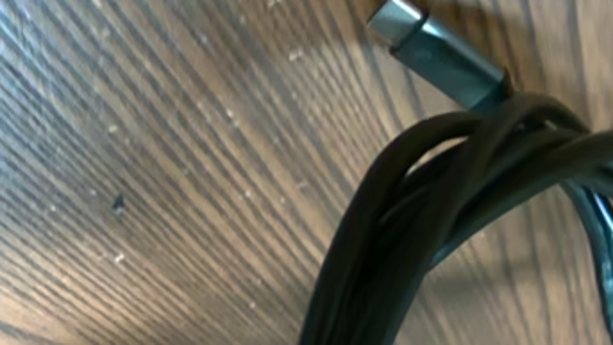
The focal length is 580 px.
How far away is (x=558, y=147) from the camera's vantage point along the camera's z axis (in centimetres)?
9.1

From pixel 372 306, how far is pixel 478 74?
0.075m

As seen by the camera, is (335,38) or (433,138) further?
(335,38)

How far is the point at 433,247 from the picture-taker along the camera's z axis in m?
0.080

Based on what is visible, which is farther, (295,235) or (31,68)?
(295,235)

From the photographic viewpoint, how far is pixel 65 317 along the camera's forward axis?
0.523ft

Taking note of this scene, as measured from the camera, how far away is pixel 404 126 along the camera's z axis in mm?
145

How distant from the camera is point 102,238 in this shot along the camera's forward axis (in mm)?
146

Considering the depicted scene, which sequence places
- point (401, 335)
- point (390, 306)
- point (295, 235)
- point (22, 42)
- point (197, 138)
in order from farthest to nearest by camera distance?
point (401, 335)
point (295, 235)
point (197, 138)
point (22, 42)
point (390, 306)

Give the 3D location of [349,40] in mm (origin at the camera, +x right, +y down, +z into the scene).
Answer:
(9, -29, 129)

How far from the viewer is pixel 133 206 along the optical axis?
0.467 feet

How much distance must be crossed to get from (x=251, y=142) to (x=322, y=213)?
0.031 metres

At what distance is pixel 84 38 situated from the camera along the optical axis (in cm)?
11.6

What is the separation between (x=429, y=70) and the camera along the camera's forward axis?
0.133 meters

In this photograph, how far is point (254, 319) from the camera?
0.176 m

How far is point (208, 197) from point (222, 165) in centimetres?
1.0

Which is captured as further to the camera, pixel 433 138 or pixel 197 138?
pixel 197 138

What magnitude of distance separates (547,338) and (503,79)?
0.418 feet

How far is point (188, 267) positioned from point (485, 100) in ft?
0.289

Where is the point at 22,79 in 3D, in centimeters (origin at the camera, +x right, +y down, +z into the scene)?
(-5.7, -1.8, 11.9)

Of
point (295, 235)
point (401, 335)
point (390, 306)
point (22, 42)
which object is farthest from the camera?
point (401, 335)

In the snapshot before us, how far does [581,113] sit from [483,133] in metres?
0.081

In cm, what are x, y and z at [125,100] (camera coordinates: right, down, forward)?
(-3.8, -1.5, 12.6)
